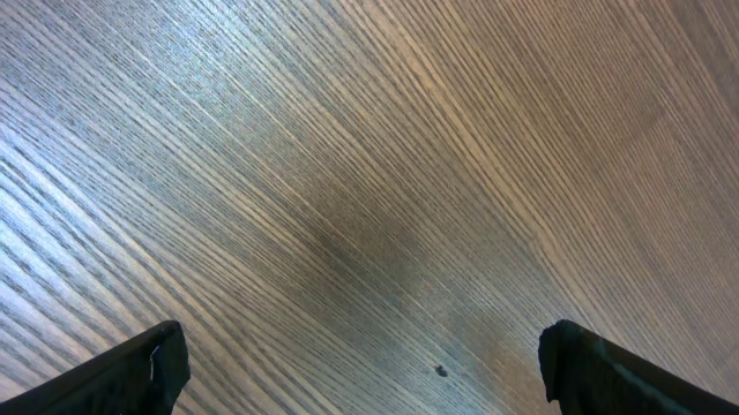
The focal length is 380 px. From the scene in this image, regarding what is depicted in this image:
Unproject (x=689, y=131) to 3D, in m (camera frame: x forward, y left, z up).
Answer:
(0.197, -0.170, 0.041)

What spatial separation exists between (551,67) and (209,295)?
0.182 metres

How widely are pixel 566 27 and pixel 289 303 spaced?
0.177m

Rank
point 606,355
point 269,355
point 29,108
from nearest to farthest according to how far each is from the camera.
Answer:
point 606,355 → point 29,108 → point 269,355

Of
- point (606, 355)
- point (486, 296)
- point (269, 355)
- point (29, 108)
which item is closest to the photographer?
point (606, 355)

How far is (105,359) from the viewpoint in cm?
7.1

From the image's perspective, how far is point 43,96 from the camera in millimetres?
129

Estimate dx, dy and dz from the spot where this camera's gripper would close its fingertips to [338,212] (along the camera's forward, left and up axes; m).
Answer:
(0.065, 0.012, 0.032)

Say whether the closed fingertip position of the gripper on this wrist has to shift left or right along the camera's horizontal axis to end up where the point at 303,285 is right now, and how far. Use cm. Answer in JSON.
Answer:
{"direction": "left", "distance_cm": 2.8}

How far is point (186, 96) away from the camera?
13.9 cm

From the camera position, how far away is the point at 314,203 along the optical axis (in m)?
0.157

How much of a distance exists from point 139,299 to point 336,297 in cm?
7.9

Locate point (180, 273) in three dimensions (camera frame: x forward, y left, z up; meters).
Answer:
(0.150, 0.076, -0.026)

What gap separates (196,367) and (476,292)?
5.15 inches

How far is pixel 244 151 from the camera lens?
148 millimetres

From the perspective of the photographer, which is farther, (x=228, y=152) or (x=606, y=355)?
(x=228, y=152)

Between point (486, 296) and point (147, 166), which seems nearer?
point (147, 166)

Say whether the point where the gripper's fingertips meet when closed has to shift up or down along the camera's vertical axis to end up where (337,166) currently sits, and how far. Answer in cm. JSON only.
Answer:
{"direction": "up", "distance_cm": 5.1}

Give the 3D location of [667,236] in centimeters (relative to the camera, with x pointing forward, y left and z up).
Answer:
(20.6, -16.6, -1.6)

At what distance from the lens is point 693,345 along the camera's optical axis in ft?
0.740

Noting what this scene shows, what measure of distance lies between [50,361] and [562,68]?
0.819ft

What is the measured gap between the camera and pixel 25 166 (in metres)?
0.131

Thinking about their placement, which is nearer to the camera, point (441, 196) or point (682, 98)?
point (441, 196)

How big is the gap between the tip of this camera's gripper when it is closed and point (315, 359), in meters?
0.085

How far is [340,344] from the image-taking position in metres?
0.171

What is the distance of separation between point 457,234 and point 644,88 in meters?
0.121

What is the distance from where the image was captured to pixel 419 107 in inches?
6.34
